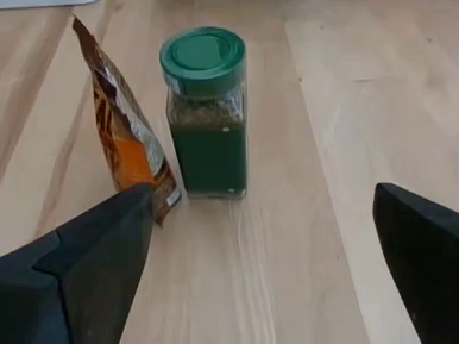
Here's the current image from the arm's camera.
[request] Hey, how wide's the green-lidded jar?
[reply] It's about 4.3 centimetres across.
[request] how far apart the green-lidded jar at (205, 112) and the packet at (126, 142)
[reply] Straight line: 4.2 centimetres.
[request] Along the viewing direction, how far away is the packet?
[reply] 19.3 centimetres or so.
[request] For this image, determine the depth of the green-lidded jar.
[reply] It's 20.2 centimetres away.
